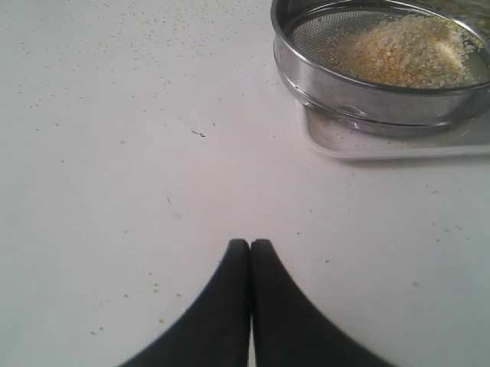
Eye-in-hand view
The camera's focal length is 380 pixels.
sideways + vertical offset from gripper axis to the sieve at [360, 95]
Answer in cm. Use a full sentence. The sideways and vertical offset from the gripper's axis to the sieve at [360, 95] is 8.1 cm right and 2.5 cm up.
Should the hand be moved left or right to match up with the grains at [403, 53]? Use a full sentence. To line up with the grains at [403, 53], the gripper must shift right.
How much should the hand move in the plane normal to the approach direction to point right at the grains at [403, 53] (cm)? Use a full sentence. The in-plane displacement from the gripper axis to the grains at [403, 53] amounts to 13.3 cm right and 4.8 cm up.
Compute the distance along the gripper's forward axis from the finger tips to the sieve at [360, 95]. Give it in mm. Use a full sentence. For the fingertips to be even with the sieve at [360, 95], the arm must advance 168 mm.
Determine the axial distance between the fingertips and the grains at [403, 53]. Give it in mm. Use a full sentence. Measured along the approach axis, the fingertips are short of the grains at [403, 53] by 235 mm.
